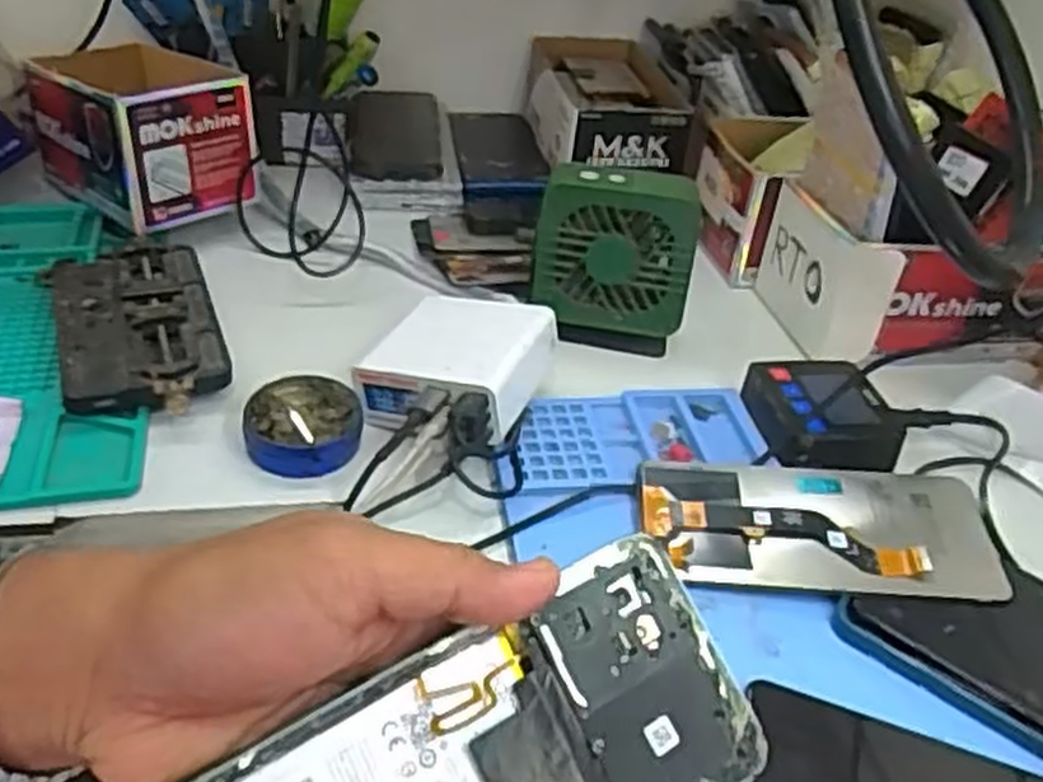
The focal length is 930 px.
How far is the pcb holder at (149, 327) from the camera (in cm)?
55.4
